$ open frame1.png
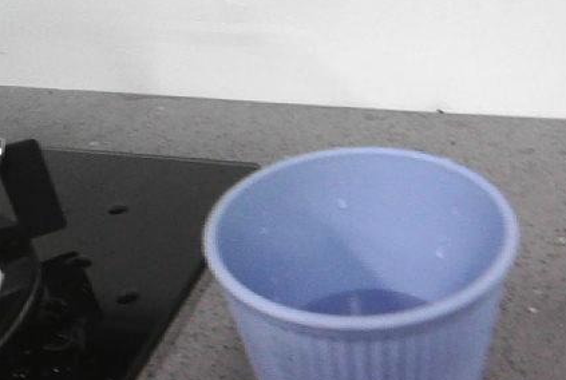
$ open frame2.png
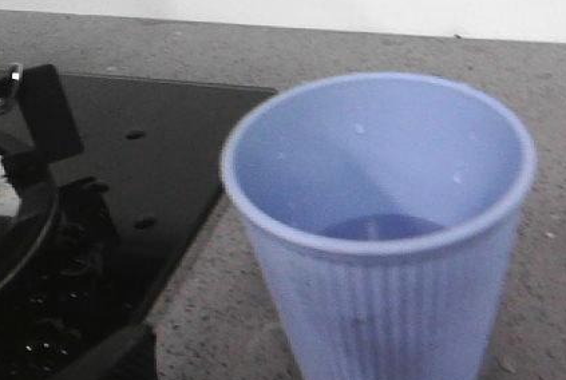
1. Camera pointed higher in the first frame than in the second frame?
yes
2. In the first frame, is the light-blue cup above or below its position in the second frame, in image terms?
below
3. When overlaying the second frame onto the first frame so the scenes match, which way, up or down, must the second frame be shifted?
down
